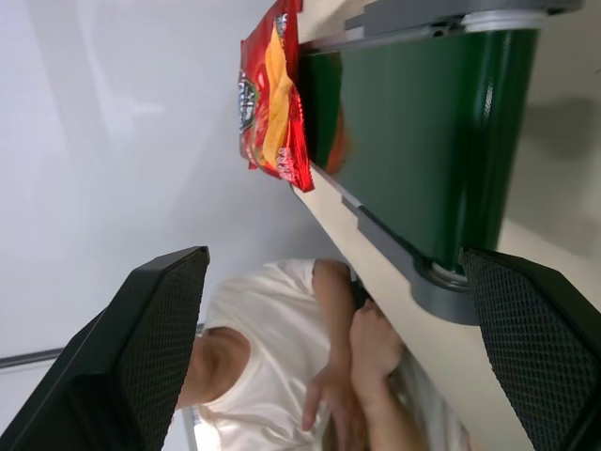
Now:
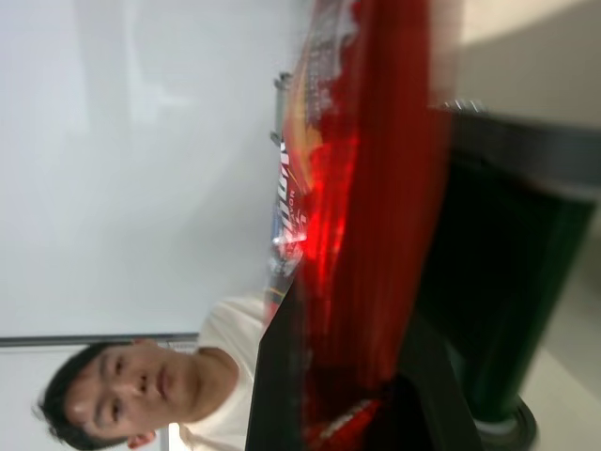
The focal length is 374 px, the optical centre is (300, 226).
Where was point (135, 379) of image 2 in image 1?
hidden
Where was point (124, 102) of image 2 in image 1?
[95, 116]
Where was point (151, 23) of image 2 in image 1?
[109, 32]
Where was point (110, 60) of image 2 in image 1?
[74, 76]
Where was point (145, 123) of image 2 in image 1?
[119, 133]
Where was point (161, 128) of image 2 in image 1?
[137, 136]
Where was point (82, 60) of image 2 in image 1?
[45, 80]
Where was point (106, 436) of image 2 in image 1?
hidden
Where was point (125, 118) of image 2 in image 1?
[99, 132]
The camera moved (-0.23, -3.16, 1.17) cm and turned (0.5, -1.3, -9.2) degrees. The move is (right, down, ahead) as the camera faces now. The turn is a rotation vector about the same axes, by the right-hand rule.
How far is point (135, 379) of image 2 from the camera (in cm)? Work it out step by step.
In image 1: hidden, so can't triangulate
Estimated depth ≈ 58.9 cm
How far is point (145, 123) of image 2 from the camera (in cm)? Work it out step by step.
In image 1: (119, 133)
Lens distortion: small
Without the rotation = (119, 133) rotated by (-0.5, 1.3, 9.2) degrees = (146, 111)
Shift in y = 111 - 123 = -12 px
Pixels from centre = 111 - 226 = -115 px
Depth = (focal length × move down - pixels from centre × move ahead) / shift = (374 × (-3.16) - (-115) × 1.17) / (-12) = (-1181.84 - (-134.55)) / (-12) = -1047.29 / (-12) = 87.3 cm
